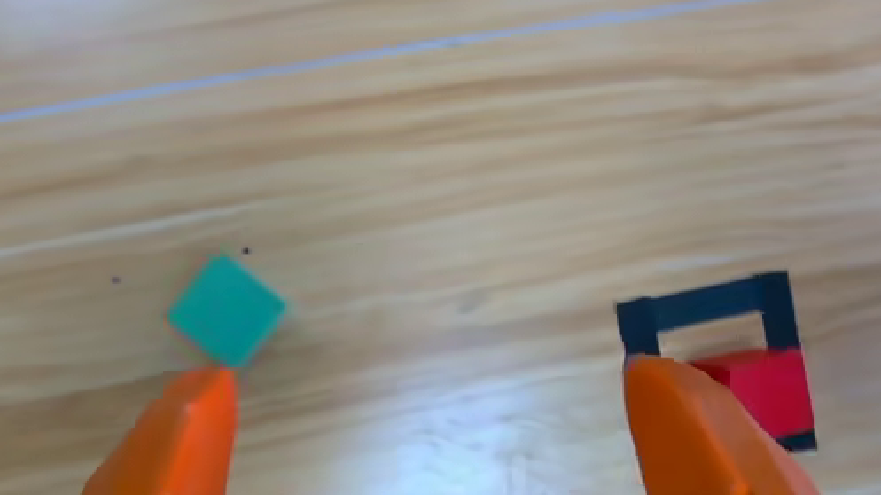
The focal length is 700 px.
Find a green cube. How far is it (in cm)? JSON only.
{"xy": [226, 314], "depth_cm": 32.2}
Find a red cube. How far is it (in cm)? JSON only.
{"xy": [766, 378], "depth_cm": 35.2}
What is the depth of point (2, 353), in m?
0.352
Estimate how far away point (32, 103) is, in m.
0.352
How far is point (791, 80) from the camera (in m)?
0.386
